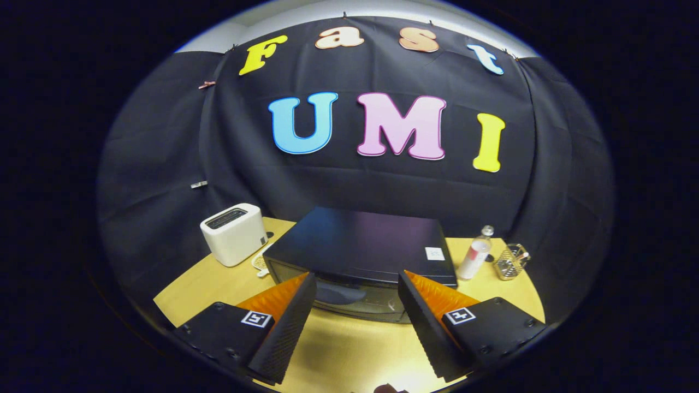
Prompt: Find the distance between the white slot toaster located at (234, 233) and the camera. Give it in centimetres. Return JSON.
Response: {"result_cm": 44.4}

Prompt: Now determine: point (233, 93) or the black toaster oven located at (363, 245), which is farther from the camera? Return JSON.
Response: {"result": "point (233, 93)"}

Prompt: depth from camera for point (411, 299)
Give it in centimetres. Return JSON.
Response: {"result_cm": 10.3}

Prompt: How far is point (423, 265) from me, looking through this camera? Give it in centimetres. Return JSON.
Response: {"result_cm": 24.8}

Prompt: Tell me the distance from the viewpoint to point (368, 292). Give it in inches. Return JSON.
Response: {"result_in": 9.4}

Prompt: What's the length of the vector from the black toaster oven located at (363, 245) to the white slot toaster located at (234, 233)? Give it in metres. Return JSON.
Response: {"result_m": 0.406}

